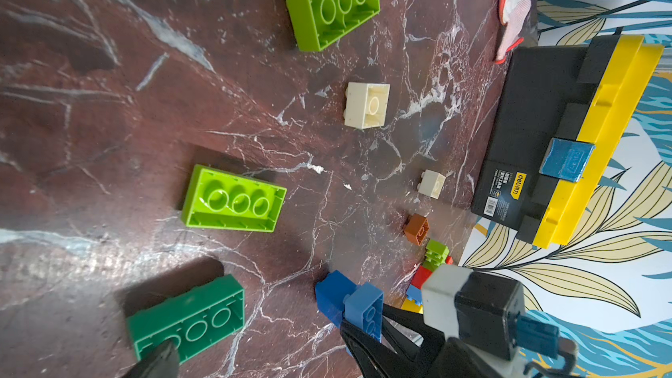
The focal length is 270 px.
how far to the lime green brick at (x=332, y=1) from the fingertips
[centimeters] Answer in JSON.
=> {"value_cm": 17.4}
